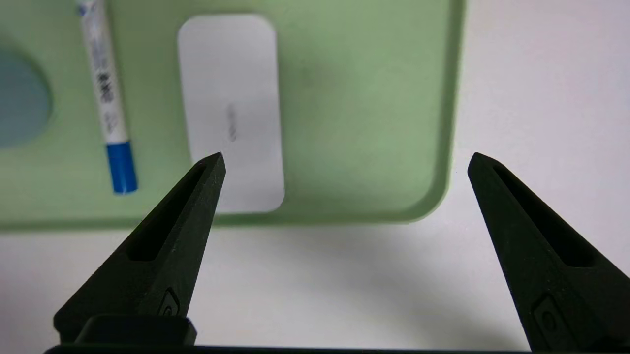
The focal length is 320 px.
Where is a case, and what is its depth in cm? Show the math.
Position in the image: (231, 88)
Edges: (185, 116), (279, 111)
Apparent size = sqrt((279 - 185)^2 + (116 - 111)^2) = 94 px
True size: about 6.1 cm
Depth = focal length * true size / apparent size = 320 * 6.1 / 94 = 20.8 cm
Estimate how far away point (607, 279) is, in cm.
6.8
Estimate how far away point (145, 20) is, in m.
0.214
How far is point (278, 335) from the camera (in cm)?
29.5
